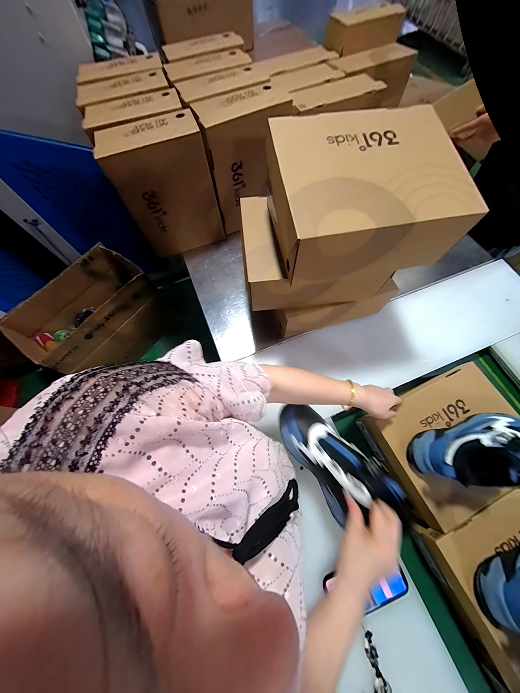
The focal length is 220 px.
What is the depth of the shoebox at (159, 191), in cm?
67.4
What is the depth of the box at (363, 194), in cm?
42.4
